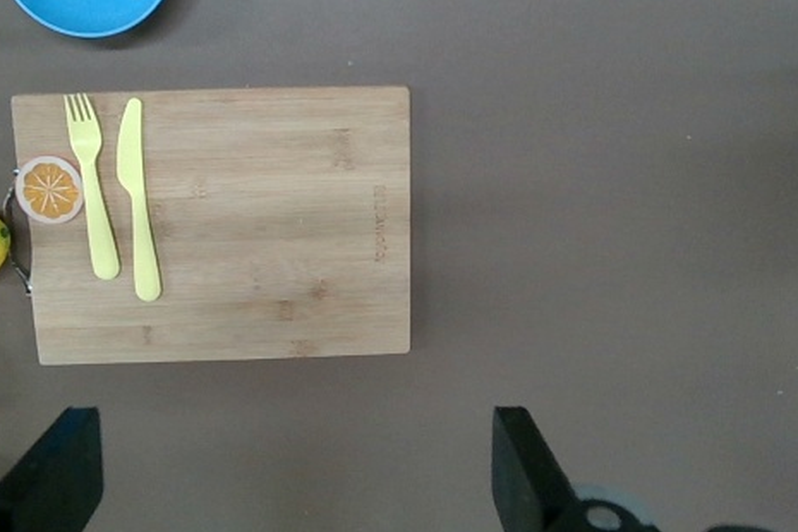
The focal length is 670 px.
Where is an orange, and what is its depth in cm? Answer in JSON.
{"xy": [47, 184], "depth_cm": 55.3}
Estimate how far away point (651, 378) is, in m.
0.622
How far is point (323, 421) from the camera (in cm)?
61.5
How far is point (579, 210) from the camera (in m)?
0.593
